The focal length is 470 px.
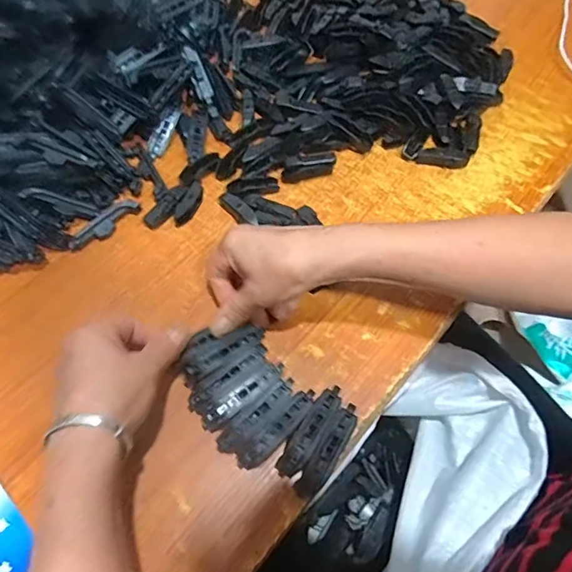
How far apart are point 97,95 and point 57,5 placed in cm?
9.1

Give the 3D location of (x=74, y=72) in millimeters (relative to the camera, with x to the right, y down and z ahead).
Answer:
(-215, -216, 478)

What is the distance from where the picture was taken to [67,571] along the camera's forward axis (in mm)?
236

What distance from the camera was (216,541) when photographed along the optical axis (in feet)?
1.13

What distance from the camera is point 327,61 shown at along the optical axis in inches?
21.76

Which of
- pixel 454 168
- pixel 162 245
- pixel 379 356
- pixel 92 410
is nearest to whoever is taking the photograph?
pixel 92 410

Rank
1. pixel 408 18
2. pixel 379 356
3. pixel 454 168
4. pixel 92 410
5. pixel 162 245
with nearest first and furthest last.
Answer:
pixel 92 410 → pixel 379 356 → pixel 162 245 → pixel 454 168 → pixel 408 18

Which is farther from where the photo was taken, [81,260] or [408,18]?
[408,18]

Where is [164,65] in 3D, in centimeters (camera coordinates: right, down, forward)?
(-12.4, -22.6, 48.3)

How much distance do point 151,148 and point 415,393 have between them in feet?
1.23

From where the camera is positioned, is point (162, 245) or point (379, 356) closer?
point (379, 356)

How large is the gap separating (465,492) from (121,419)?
28.4cm

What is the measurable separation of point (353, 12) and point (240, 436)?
0.51 m

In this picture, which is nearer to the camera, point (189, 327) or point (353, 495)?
point (189, 327)

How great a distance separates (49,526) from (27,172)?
31.1 cm

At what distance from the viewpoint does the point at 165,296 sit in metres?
0.43

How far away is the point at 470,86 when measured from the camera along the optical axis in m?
0.53

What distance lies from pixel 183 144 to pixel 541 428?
442 mm

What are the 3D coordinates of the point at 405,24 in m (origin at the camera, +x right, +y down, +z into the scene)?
(0.146, -0.320, 0.577)

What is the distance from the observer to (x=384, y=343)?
0.41 meters

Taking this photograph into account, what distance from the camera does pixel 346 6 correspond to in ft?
1.91

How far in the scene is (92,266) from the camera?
0.45 metres

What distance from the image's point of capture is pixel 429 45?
54.7 centimetres
